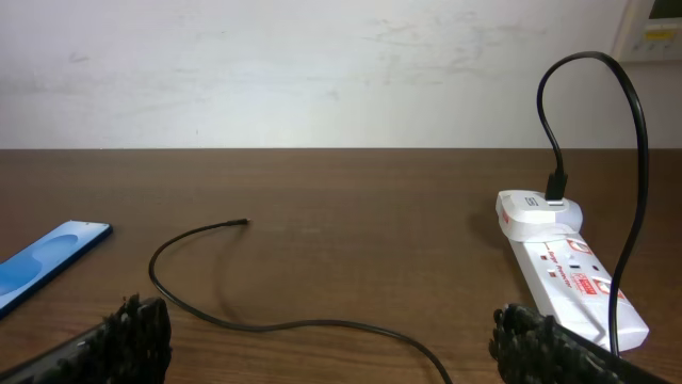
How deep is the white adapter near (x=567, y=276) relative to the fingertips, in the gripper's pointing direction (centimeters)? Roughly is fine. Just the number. 17
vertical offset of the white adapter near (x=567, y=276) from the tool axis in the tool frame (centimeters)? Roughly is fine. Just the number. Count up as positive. -12
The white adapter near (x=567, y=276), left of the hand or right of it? right
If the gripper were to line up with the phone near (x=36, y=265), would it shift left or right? left
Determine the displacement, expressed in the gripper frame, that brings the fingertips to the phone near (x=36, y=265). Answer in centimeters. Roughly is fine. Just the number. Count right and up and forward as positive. [-33, -16, 24]
